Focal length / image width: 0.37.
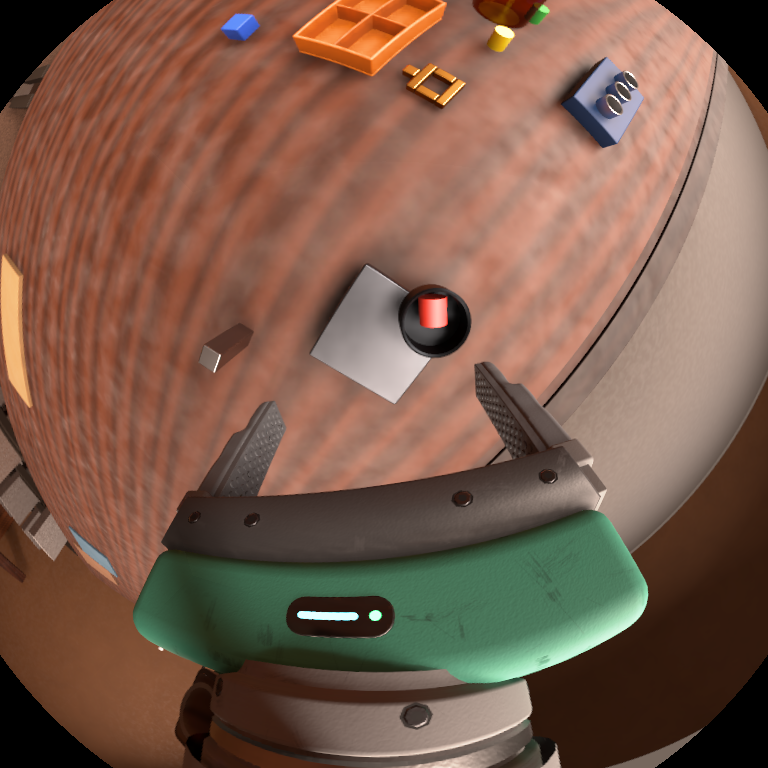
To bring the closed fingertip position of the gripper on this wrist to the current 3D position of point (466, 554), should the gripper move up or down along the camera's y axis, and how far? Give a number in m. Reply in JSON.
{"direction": "down", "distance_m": 0.023}

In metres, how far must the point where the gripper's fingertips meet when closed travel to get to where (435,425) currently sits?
0.185

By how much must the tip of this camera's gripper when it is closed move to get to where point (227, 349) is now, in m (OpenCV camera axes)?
(-0.128, -0.037, 0.063)

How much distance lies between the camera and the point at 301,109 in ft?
0.554

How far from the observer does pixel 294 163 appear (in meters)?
0.196

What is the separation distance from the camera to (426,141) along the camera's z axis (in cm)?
18.9

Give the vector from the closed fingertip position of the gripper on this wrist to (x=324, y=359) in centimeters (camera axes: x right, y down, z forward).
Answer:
(-4.8, -3.0, 9.7)

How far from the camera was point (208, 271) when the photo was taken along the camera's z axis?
237 millimetres

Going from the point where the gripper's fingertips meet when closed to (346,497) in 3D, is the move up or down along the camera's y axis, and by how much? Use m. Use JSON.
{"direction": "down", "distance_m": 0.019}

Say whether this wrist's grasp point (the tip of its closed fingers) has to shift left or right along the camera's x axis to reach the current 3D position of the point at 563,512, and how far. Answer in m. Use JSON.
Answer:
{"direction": "right", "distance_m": 0.041}

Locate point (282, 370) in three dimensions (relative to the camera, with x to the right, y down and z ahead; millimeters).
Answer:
(-108, -14, 288)

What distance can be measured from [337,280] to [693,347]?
88.55 inches

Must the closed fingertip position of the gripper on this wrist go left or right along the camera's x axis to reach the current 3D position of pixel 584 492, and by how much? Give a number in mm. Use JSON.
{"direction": "right", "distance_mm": 48}

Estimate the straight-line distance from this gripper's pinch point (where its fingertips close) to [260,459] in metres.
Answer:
0.067

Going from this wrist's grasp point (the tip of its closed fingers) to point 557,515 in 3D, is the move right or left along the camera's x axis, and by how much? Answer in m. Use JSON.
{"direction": "right", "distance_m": 0.040}

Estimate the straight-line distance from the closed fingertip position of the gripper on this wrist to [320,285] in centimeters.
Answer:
15.0

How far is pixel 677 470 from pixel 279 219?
340.9cm

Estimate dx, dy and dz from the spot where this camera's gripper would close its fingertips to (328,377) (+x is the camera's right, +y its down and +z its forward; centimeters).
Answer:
(-5.3, -1.5, 14.0)

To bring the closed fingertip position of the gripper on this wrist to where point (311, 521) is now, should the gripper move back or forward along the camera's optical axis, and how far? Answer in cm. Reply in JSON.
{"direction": "back", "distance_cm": 9.5}

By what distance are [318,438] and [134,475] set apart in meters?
0.422
